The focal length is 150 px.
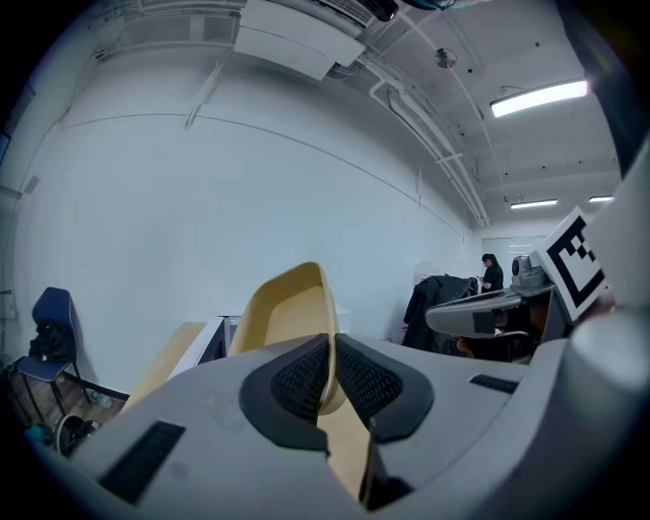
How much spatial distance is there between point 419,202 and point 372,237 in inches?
45.01

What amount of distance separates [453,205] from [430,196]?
1.363 m

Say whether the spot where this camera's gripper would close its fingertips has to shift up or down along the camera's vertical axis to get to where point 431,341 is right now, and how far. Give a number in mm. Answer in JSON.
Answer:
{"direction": "down", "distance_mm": 386}

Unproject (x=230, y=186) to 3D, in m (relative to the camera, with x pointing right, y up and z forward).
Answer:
(-0.591, 0.446, 0.794)

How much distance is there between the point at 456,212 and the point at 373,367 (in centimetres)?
422.5

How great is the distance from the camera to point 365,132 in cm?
137.6

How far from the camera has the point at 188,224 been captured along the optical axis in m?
0.679

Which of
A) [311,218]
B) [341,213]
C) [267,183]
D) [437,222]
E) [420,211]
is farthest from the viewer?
[437,222]

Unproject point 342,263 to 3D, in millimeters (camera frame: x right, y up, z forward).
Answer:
(127, -35, 1216)

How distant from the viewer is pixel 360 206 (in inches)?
51.56

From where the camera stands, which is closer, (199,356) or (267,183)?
(199,356)

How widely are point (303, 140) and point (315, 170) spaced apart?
0.899 ft

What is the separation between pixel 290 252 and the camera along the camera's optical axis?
1002 millimetres

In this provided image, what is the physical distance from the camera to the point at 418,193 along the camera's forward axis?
1.871m

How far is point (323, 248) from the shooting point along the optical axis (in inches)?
44.32

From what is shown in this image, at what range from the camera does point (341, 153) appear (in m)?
1.213

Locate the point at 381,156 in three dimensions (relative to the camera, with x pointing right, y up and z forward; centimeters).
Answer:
(61.3, 115.5, 148.8)

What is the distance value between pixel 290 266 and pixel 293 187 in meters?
0.553

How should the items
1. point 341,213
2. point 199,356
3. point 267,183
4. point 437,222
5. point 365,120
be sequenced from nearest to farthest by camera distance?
point 199,356, point 267,183, point 341,213, point 365,120, point 437,222

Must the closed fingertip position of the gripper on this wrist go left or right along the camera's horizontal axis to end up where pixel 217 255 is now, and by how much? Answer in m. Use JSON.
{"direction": "left", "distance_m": 0.632}

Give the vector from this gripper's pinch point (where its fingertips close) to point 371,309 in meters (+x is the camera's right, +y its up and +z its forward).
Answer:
(0.413, -0.424, 1.279)

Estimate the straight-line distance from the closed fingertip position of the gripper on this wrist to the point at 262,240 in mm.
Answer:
911

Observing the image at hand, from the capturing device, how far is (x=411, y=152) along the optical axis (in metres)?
1.875

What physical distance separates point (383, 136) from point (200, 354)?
232.7 centimetres

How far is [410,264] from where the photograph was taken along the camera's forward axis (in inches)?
67.97

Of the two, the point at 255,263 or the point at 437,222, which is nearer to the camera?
the point at 255,263
